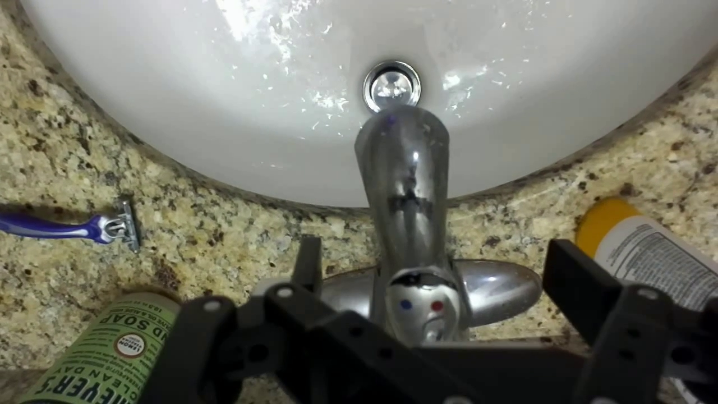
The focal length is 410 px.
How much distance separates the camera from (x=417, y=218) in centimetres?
16.9

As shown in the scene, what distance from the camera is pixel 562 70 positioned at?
0.239m

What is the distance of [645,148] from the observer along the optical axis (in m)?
0.230

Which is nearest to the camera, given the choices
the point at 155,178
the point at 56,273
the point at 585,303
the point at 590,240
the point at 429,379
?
the point at 429,379

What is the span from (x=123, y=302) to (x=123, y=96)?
0.135 metres

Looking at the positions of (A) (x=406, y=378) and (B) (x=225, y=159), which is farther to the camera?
(B) (x=225, y=159)

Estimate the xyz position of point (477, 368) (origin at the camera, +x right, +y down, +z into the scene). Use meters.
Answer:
(0.026, 0.036, 0.089)

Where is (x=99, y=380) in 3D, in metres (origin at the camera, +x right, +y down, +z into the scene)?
(-0.140, 0.095, 0.223)

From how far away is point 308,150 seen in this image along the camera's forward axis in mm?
268

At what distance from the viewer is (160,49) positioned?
250mm

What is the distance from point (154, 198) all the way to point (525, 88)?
239 mm

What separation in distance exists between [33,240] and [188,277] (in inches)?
4.34

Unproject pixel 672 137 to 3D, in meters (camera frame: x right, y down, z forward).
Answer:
(0.172, -0.037, 0.226)

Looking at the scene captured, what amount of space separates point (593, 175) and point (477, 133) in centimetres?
7.0

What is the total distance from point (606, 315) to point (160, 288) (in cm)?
27.5

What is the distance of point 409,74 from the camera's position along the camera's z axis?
24.5 centimetres

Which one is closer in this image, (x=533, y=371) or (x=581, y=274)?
(x=533, y=371)

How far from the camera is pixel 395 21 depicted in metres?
0.233

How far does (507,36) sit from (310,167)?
0.465 ft

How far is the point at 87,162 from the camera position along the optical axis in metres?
0.256

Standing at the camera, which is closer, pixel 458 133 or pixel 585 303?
pixel 585 303

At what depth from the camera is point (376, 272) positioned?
0.266 metres

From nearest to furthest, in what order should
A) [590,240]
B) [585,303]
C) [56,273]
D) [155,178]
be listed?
[585,303] < [590,240] < [155,178] < [56,273]
